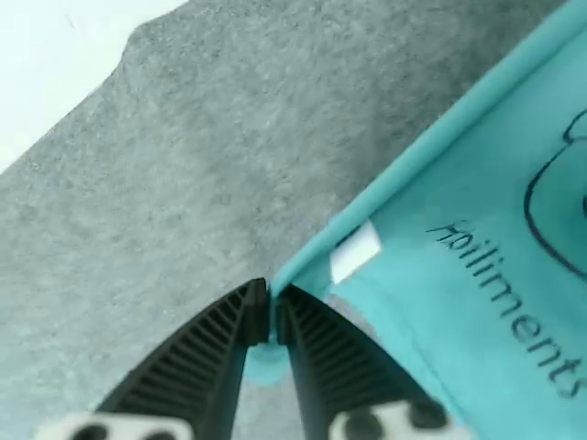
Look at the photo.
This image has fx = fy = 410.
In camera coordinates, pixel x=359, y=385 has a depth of 3.4 in.
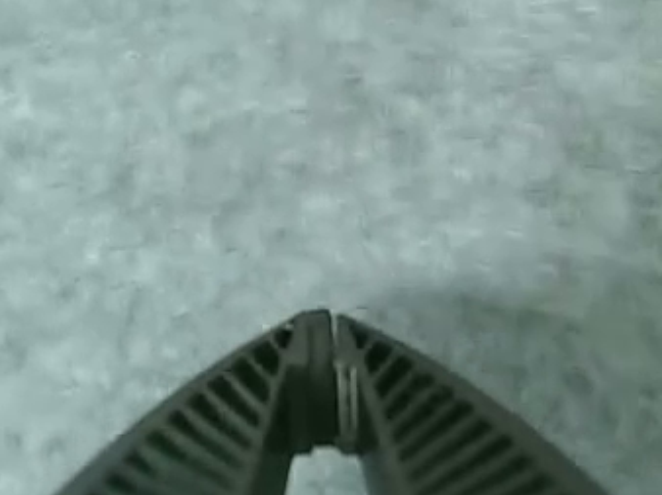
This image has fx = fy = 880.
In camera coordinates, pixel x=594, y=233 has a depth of 6.3 in.
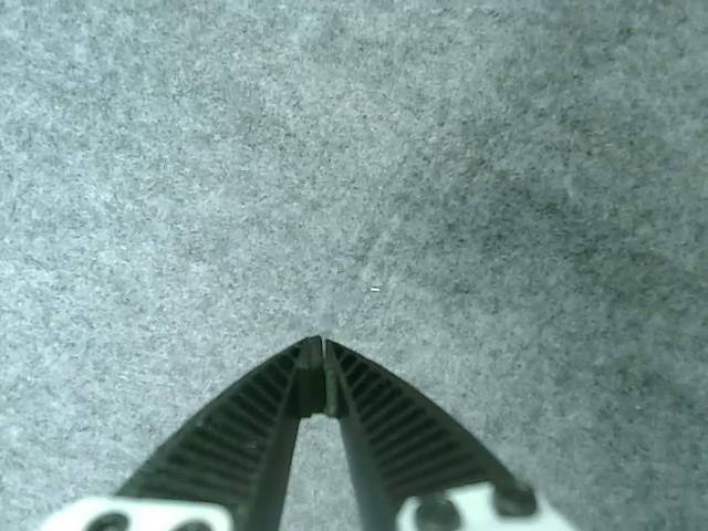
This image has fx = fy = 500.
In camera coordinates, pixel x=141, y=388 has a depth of 7.8 in.
